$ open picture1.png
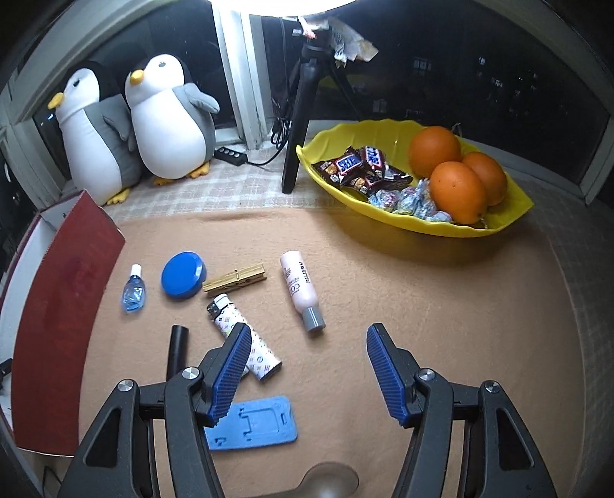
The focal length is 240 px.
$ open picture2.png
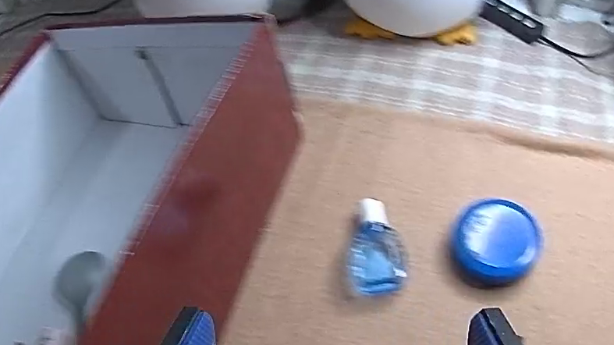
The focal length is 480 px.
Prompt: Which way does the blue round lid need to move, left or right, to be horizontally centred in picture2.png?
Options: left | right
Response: left

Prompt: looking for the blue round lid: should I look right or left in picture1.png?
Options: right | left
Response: left

